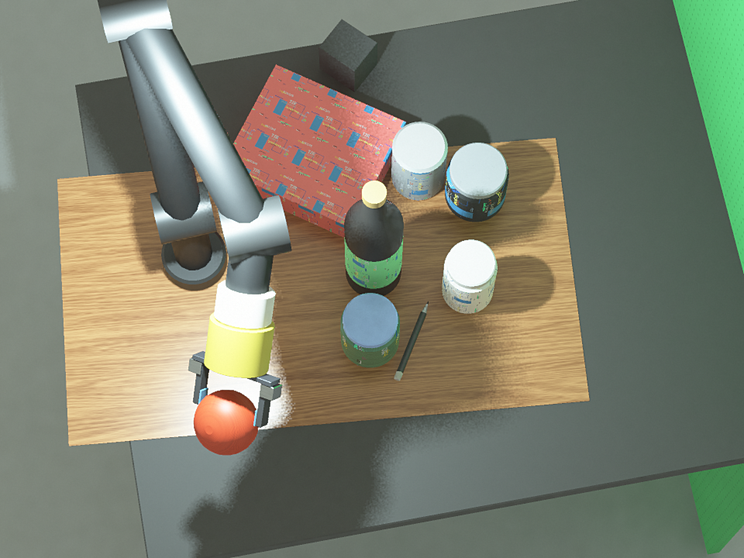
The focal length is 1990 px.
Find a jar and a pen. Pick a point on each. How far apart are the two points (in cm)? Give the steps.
Jar: pixel (469, 277), depth ≈ 258.9 cm
Pen: pixel (411, 343), depth ≈ 267.4 cm
Difference in the image plane ≈ 11.6 cm
Depth difference = 267.4 − 258.9 = 8.5 cm
Total distance = √(difference in the image plane² + depth difference²) = √(11.6² + 8.5²) = 14.4 cm
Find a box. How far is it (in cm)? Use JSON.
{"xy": [348, 55], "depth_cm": 273.9}
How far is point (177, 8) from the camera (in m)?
3.60
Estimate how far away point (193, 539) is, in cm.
259.9
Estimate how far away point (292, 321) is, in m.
2.69
